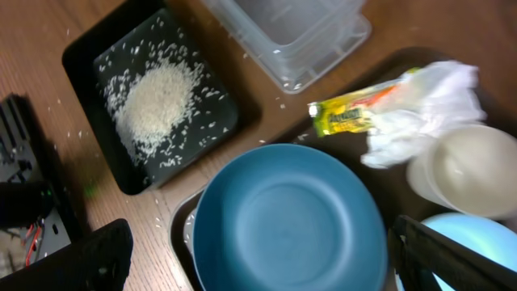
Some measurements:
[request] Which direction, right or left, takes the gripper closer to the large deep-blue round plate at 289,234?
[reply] right
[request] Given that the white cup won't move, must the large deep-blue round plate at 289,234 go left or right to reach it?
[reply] right
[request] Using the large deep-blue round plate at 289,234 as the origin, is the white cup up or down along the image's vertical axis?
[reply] up
